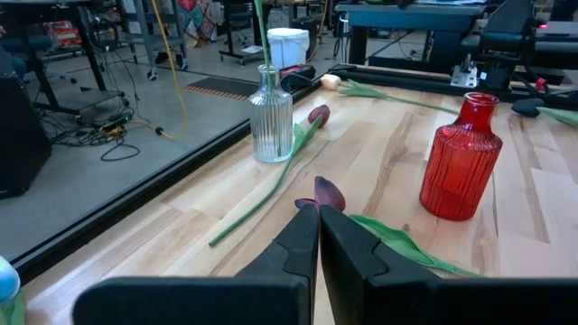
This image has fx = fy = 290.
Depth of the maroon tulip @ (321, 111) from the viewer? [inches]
19.9in

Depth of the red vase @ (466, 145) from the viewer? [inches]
10.8in

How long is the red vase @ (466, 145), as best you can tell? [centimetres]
13.0cm

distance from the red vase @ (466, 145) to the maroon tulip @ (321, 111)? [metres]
0.266m

